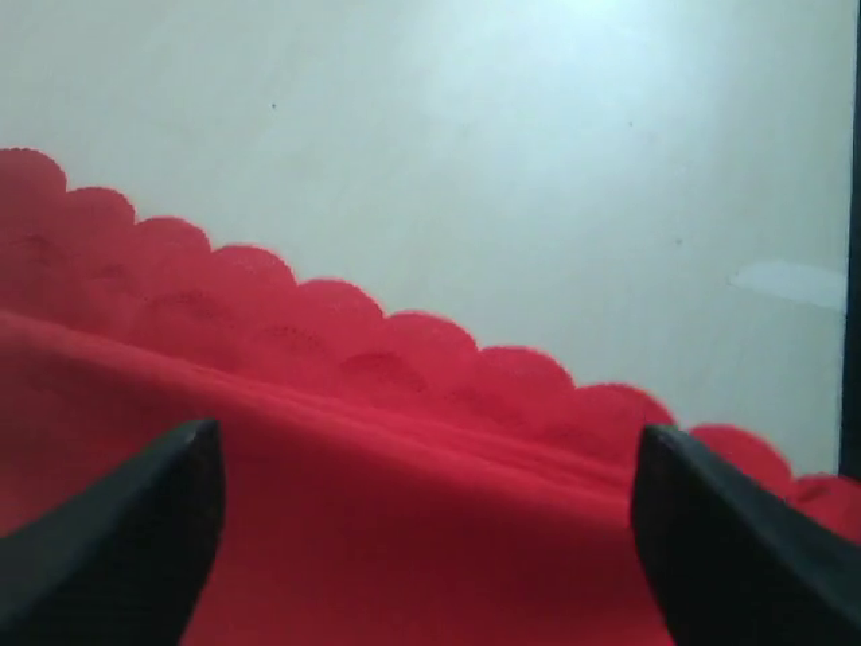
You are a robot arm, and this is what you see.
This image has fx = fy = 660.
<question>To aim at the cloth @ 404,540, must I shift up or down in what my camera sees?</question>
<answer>Looks like down.</answer>
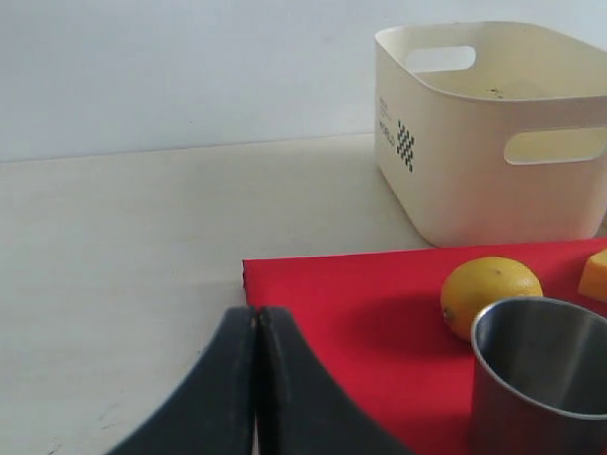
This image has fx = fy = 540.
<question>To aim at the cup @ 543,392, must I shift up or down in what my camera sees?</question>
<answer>Looks like down.</answer>
